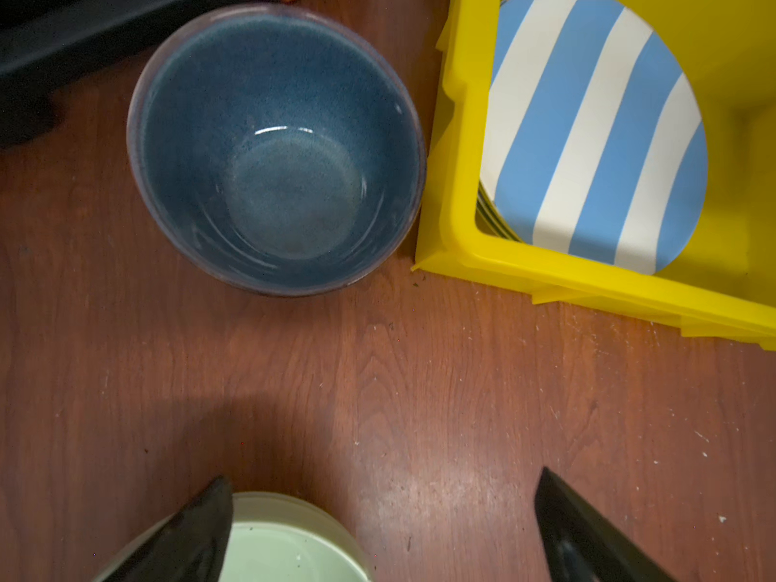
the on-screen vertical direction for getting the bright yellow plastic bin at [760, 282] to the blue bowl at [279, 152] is up
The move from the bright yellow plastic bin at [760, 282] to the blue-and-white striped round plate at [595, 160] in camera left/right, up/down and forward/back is 207 mm to the left, 75 mm up and 78 mm back.
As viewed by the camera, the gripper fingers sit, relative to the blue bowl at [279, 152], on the right.
